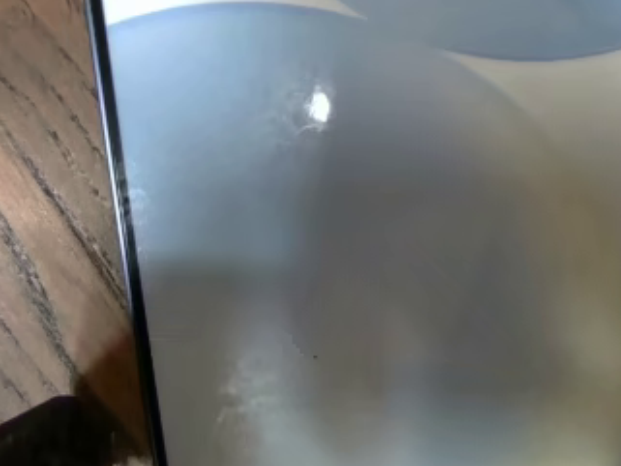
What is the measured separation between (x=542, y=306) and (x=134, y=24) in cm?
6.5

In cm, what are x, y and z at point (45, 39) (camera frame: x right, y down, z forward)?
(-3.4, -2.5, 8.7)

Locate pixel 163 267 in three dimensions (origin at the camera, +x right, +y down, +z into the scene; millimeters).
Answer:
(-20, 5, 91)

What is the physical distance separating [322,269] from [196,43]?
0.110 ft

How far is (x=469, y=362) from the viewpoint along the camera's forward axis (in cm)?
9.0

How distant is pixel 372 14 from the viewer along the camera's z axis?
0.248ft

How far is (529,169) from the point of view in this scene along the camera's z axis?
7.9 cm

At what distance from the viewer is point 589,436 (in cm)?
9.1

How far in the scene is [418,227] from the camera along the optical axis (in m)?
0.084

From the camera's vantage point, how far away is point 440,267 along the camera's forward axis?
0.085m

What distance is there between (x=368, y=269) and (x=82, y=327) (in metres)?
0.044

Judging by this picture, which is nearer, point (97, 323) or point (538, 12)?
point (538, 12)

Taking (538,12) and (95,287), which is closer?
(538,12)

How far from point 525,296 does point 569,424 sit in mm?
22

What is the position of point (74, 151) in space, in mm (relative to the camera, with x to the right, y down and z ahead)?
(-32, -11, 91)

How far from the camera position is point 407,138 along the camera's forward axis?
0.263 ft

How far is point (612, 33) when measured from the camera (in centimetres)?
7.2

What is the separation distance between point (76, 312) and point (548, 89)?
0.243ft

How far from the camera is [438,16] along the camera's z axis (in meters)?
0.075

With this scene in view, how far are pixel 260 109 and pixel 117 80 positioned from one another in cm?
1.8
